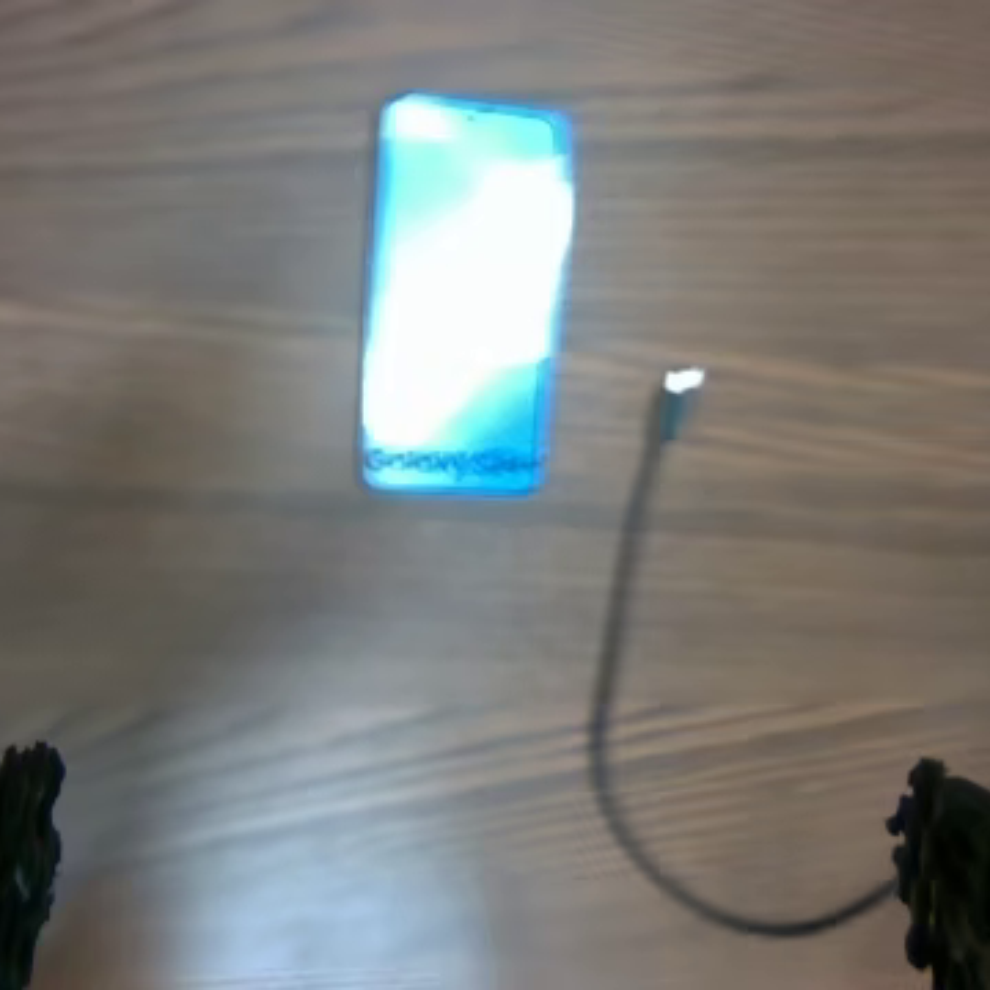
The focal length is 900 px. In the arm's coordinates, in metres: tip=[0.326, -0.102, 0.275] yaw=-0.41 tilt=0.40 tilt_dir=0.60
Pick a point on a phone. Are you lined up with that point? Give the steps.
Phone: pixel (474, 177)
Spot straight below the gripper: (335, 495)
Offset right in the picture ≈ 0.054 m
Offset up in the picture ≈ 0.128 m
Picture right, in the arm's axes = (cos(yaw), sin(yaw)) = (cos(-0.41), sin(-0.41)) = (0.917, -0.399)
Picture up, in the arm's axes = (-sin(yaw), cos(yaw)) = (0.399, 0.917)
Move = offset right × picture right + offset up × picture up = 0.054 × (0.917, -0.399) + 0.128 × (0.399, 0.917) = (0.101, 0.096) m
Goal = tip + move = (0.326, -0.102) + (0.101, 0.096) = (0.427, -0.006) m
Length of the move = √(0.101² + 0.096²) = 0.139 m
Lined up (within 0.02 m)? 0.139 ≥ 0.02, so no
